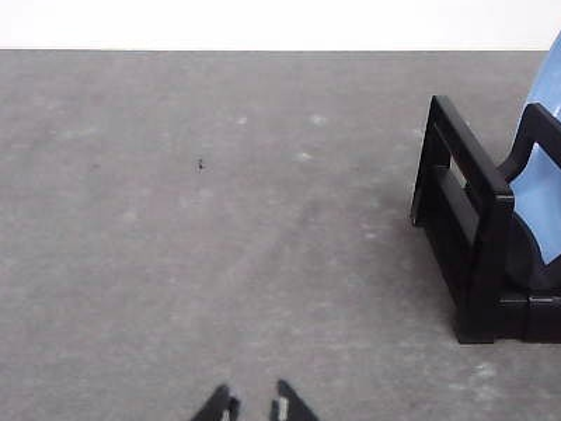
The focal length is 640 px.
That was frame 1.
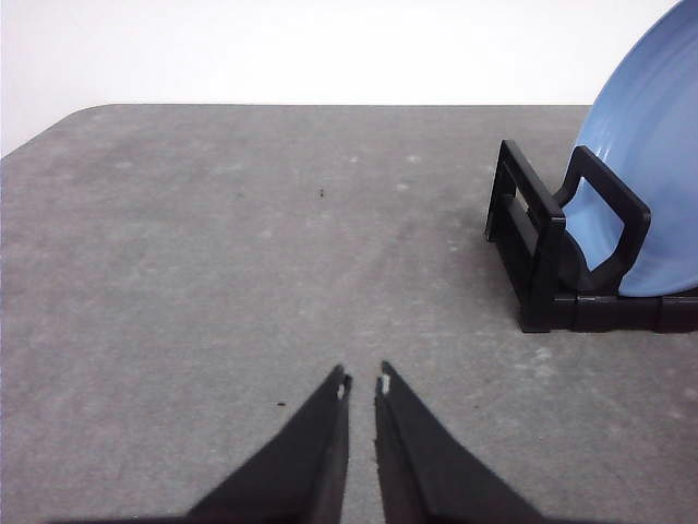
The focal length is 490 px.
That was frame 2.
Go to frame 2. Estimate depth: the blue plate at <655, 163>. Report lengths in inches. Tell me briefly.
About 13.4 inches.
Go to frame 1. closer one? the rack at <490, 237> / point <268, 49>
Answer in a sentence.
The rack at <490, 237> is the nearer one.
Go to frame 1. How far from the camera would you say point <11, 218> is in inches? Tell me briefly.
15.7 inches from the camera.
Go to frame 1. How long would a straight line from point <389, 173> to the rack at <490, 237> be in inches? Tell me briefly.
Roughly 7.4 inches in a straight line.
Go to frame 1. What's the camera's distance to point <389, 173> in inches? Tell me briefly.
18.3 inches or so.
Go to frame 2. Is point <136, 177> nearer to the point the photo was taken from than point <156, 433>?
no
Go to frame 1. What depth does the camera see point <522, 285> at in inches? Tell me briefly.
Estimated at 12.1 inches.
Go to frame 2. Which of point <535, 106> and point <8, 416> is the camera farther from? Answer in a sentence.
Point <535, 106> is deeper.
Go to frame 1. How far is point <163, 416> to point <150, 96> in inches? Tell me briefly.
Roughly 15.4 inches in a straight line.
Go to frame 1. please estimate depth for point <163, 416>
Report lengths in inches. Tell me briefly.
About 10.3 inches from the camera.
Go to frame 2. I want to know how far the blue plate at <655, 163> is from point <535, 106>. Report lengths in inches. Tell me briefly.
Roughly 15.5 inches in a straight line.
